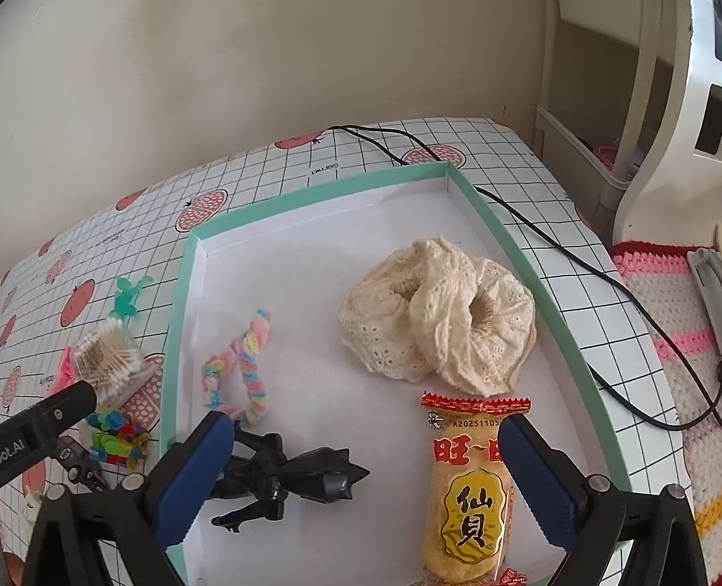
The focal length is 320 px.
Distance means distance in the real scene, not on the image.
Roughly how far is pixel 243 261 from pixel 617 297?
297 millimetres

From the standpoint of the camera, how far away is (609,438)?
109 millimetres

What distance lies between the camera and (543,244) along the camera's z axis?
22.2 centimetres

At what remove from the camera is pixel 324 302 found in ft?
0.70

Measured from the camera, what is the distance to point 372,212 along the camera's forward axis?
262 millimetres

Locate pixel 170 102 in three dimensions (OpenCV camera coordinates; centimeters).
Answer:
(-28.8, -29.8, 36.4)

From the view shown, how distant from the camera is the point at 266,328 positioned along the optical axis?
162 mm

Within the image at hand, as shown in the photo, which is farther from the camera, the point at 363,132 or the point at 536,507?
the point at 363,132

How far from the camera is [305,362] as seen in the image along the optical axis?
0.620 feet

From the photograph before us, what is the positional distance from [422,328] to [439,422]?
4.5 cm

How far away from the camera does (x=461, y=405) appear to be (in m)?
0.15

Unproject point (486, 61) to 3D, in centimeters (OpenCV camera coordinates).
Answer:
(17.5, -33.6, 34.4)

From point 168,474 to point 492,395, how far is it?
155 millimetres

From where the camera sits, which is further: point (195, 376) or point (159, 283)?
point (159, 283)

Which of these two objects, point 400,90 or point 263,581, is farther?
point 400,90

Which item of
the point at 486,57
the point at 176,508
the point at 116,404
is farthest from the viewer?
the point at 486,57

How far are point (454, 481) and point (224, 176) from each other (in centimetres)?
39.8

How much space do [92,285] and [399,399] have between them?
0.38 metres

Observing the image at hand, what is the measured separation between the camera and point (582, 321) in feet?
0.58

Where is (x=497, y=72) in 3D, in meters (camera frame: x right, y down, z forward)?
(0.196, -0.327, 0.355)

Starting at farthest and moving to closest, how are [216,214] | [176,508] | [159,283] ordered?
[216,214] → [159,283] → [176,508]

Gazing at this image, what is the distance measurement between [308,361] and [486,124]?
36.9cm

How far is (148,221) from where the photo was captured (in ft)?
1.12
